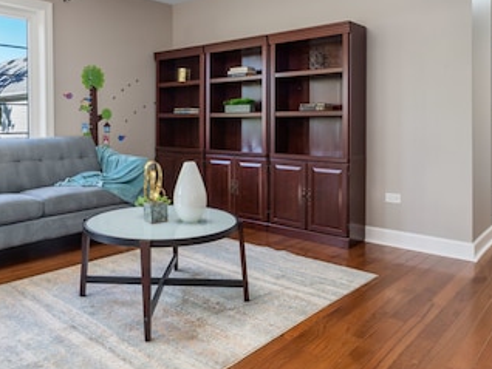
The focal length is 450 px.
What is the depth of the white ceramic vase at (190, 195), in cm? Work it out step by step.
Edges: (190, 160), (190, 223)
True size ~ 36.1 cm
Apparent size = 223 - 160 = 63 px
Distance = focal length * true size / apparent size = 450 * 36.1 / 63 = 257.9 cm
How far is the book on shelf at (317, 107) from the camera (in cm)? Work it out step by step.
Edges: (299, 106), (341, 106)
True size ~ 39.0 cm
Apparent size = 341 - 299 = 42 px
Distance = focal length * true size / apparent size = 450 * 39.0 / 42 = 417.9 cm
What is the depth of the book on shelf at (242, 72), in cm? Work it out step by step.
Edges: (226, 72), (258, 71)
True size ~ 33.4 cm
Apparent size = sqrt((258 - 226)**2 + (72 - 71)**2) = 32 px
Distance = focal length * true size / apparent size = 450 * 33.4 / 32 = 469.7 cm
